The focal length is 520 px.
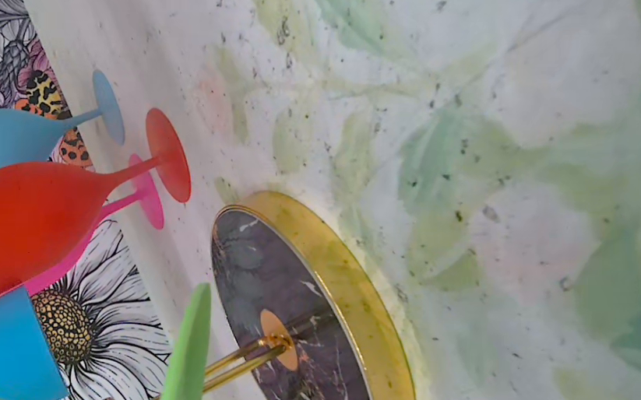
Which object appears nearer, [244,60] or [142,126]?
[244,60]

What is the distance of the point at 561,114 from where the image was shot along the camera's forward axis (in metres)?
0.162

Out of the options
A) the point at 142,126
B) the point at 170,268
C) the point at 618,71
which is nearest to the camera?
the point at 618,71

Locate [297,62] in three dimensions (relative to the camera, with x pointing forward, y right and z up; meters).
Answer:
(0.237, -0.012, 0.055)

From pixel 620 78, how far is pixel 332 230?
0.436ft

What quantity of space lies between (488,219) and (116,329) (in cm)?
59.2

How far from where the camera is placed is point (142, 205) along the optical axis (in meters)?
0.531

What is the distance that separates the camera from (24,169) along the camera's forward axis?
329 millimetres

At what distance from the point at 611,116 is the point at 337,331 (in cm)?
13.2

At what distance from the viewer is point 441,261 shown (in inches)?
8.42

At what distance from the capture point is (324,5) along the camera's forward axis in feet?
0.702

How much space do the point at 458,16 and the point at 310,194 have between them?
11.2 centimetres

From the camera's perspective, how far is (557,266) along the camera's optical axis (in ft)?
0.586

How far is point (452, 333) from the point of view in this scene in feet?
0.731

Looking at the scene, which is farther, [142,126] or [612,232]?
[142,126]

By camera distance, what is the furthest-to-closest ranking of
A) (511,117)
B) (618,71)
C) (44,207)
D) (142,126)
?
(142,126), (44,207), (511,117), (618,71)

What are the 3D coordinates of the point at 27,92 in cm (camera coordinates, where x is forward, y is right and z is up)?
(68.2, -41.4, 15.0)

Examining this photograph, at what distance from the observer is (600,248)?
16.8 centimetres

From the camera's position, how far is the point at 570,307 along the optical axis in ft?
0.591

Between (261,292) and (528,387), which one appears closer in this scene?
(528,387)

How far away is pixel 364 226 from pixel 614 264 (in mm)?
93

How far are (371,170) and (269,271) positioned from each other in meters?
0.086

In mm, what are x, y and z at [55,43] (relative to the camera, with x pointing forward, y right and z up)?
(615, -331, 190)
